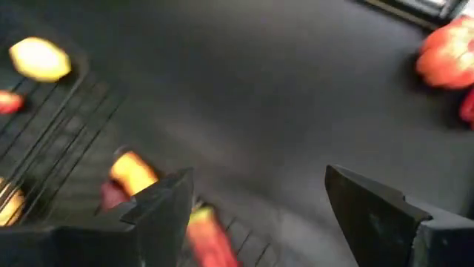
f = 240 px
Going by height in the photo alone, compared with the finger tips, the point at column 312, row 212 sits lower.
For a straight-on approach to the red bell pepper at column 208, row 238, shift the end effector 0.05 m to the left and 0.17 m down.
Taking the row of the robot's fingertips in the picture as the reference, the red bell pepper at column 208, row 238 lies below it.
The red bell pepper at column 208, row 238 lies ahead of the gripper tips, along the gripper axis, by 0.14 m.
